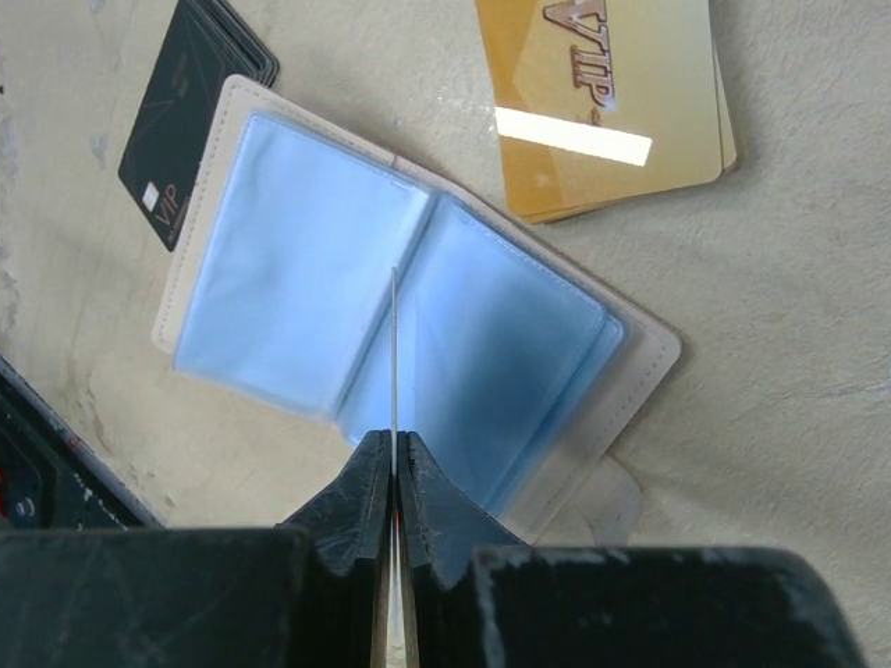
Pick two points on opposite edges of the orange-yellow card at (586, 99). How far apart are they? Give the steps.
True size ≈ 5.4 cm
Endpoints: (495, 112), (716, 82)
Apparent size = √((716 - 495)² + (112 - 82)²) = 223 px
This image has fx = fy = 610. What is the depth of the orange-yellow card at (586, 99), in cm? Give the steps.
Depth = focal length × true size / apparent size = 610 × 5.4 / 223 = 14.8 cm
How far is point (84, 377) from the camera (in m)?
0.359
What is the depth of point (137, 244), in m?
0.300
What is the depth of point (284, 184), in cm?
18.5
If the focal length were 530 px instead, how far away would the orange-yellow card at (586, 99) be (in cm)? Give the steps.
Depth = focal length × true size / apparent size = 530 × 5.4 / 223 = 12.8 cm
